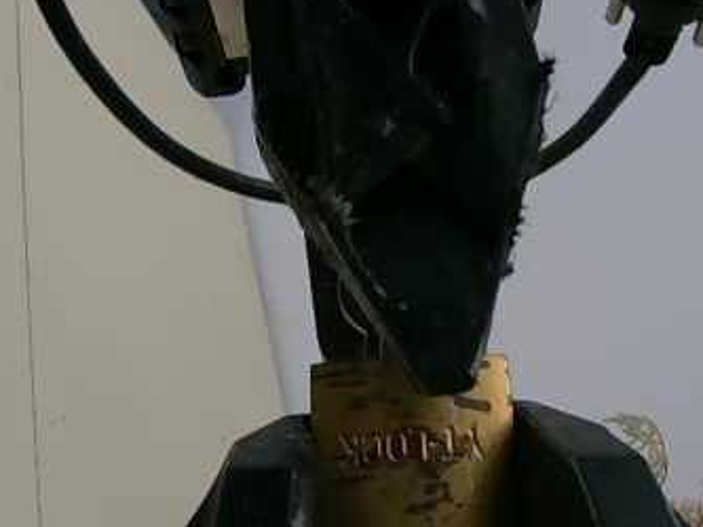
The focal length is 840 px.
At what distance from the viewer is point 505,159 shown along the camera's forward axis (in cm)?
7.6

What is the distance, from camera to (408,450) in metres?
0.091

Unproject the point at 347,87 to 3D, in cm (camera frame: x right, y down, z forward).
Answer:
(0.0, -1.5, 7.5)

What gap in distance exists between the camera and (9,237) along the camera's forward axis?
0.377 m

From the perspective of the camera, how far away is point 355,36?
0.246ft

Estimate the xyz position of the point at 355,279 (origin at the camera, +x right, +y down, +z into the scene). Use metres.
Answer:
(0.000, 0.002, 0.087)

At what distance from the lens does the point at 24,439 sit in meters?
0.326

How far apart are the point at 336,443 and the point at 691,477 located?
56.7 centimetres

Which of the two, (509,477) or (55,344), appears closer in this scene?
(509,477)

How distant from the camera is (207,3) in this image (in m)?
0.123

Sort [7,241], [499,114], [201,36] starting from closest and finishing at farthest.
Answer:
[499,114] < [201,36] < [7,241]

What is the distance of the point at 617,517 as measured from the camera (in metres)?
0.069

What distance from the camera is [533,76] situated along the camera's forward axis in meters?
0.074

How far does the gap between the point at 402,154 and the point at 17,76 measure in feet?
1.376

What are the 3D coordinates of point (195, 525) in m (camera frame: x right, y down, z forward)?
(-0.014, 0.024, 0.072)

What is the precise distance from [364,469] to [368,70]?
43 millimetres

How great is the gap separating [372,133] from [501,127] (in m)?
0.011

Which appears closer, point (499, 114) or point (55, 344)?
point (499, 114)

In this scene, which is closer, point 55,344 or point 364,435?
point 364,435

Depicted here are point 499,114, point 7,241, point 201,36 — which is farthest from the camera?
point 7,241

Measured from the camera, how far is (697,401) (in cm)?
60.5

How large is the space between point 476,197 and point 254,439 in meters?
0.035

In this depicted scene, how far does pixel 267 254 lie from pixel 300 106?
645mm
